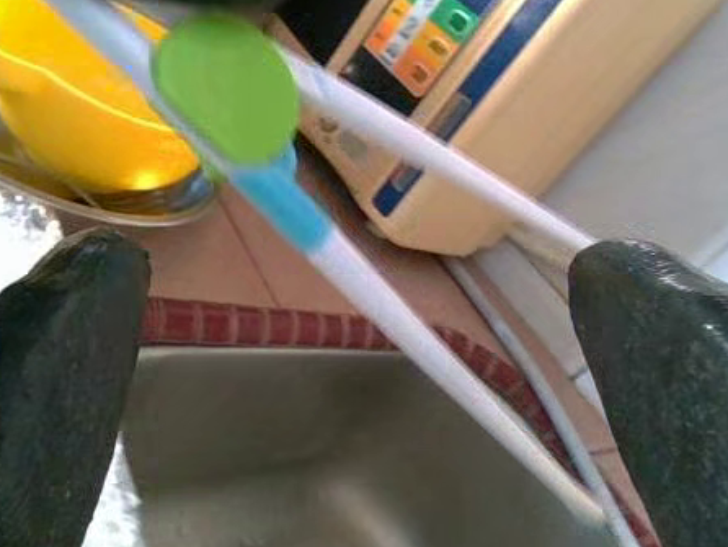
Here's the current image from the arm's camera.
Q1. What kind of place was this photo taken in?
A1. A kitchen counter beside a sink.

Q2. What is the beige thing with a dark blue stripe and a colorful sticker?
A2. It looks like a beige appliance or machine with a dark blue stripe along it.

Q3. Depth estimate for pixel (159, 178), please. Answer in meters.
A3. 0.275

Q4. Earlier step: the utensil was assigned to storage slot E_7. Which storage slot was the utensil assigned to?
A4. The utensil was assigned to storage slot E_7.

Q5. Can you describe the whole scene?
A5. Two dark gripper fingers reach in from the left and right over a metal sink edged with red tiles. Long white sticks cross the view, with a round green piece and a blue section near the top. Behind them are something bright yellow and a beige object with a colorful sticker on a tiled counter.

